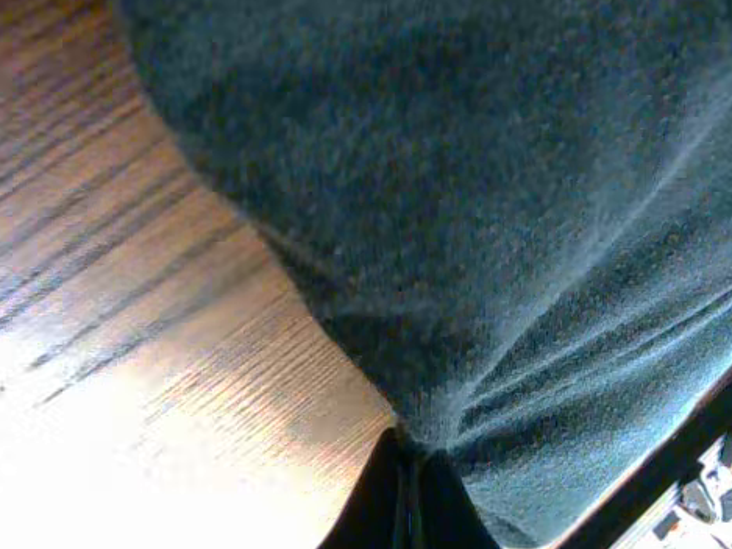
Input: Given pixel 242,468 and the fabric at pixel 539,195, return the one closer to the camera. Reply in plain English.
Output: The fabric at pixel 539,195 is in front.
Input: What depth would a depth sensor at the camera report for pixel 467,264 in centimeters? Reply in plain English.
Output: 9.0 cm or so.
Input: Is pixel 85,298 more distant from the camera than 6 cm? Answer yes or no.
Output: yes
